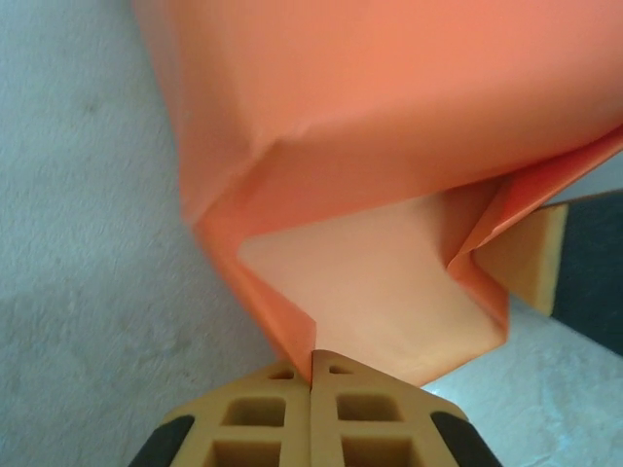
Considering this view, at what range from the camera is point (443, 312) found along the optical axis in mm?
140

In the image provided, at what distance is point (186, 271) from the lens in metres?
0.118

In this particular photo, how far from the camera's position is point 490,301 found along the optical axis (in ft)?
0.478

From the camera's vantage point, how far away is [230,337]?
118 millimetres

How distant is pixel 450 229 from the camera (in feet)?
0.482

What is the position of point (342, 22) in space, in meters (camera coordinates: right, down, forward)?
(0.006, -0.036, 0.065)

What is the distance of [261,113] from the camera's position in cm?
6.0

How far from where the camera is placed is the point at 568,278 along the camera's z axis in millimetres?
116

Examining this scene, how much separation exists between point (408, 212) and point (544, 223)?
1.74 inches

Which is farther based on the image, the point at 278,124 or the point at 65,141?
the point at 65,141

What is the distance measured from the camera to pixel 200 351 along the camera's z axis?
11.4 centimetres

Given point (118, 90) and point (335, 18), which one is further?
point (118, 90)

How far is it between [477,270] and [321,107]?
0.363 ft

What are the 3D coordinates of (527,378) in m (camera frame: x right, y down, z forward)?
(0.087, 0.059, 0.149)

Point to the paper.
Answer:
[390,147]

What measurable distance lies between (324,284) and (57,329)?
0.260ft

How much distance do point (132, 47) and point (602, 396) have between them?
0.229 metres
